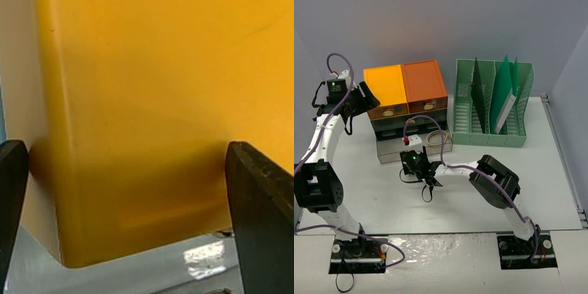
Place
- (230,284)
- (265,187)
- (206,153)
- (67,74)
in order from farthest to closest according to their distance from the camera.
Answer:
(230,284) → (206,153) → (67,74) → (265,187)

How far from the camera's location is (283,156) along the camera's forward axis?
153mm

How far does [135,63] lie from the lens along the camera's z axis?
0.438 ft

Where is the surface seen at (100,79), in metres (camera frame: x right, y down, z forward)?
(-0.013, -0.018, 0.130)

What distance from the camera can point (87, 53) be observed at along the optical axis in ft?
0.42

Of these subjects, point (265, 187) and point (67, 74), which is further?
point (67, 74)

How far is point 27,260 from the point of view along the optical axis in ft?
1.17

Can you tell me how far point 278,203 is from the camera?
95mm

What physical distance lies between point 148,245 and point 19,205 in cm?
4.0

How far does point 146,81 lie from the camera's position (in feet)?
0.45

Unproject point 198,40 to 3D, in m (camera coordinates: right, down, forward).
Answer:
(0.015, -0.032, 0.140)

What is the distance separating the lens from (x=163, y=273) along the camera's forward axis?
1.324ft

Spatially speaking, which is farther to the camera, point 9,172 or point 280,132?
point 280,132

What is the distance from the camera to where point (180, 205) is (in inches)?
5.64

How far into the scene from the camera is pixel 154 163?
13.9 centimetres

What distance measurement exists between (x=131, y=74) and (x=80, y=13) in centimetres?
2.2

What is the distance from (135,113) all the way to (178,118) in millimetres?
14

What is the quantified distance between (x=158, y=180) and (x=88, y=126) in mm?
26

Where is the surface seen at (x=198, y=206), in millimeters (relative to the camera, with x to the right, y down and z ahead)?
(15, 17, 146)

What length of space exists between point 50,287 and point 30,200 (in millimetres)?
231

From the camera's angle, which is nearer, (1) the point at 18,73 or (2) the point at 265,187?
(2) the point at 265,187

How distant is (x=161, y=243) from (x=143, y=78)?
0.05 metres

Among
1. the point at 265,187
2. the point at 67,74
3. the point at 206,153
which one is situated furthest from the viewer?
the point at 206,153
